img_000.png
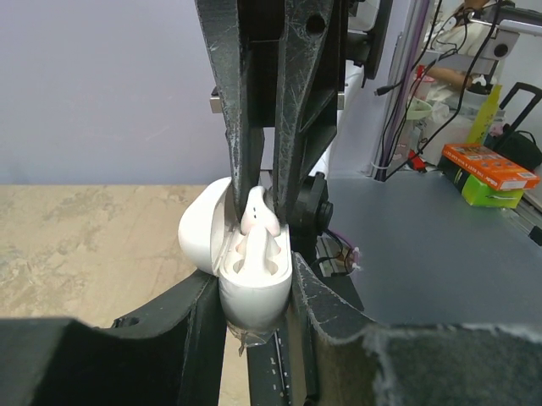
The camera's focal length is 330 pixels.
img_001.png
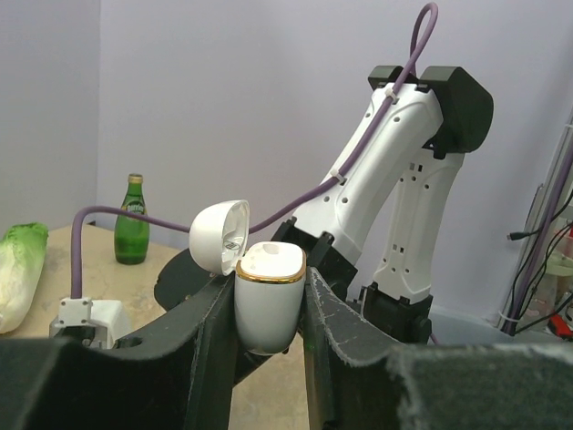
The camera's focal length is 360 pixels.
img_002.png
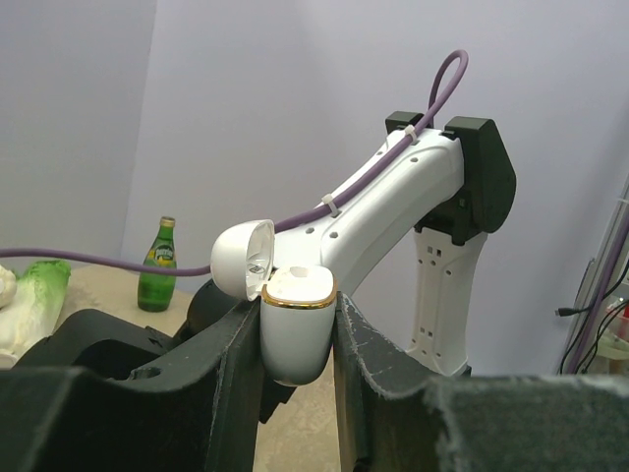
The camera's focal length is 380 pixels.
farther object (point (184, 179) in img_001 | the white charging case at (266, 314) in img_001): Point (184, 179) in img_001.
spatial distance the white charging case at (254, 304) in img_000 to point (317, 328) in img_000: 0.038 metres.
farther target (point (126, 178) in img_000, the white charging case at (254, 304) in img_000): Point (126, 178) in img_000.
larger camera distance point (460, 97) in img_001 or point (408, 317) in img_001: Point (408, 317) in img_001.
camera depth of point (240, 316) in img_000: 0.104 metres.
